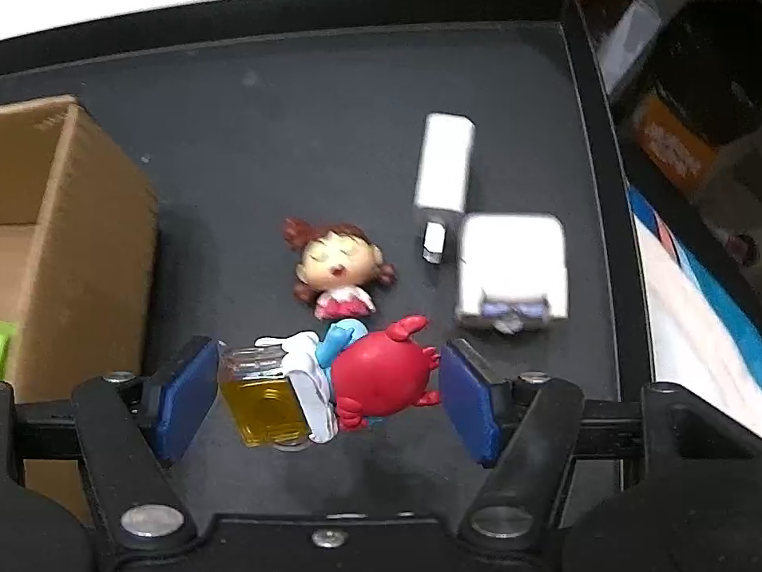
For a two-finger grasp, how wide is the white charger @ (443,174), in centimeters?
2.1 cm.

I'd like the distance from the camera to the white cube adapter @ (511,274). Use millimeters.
213 mm.

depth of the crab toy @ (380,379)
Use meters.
0.128 m.

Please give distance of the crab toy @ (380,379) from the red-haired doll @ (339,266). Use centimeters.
11.2 cm.

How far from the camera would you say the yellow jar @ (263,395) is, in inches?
5.1 in.

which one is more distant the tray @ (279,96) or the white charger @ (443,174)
The tray.

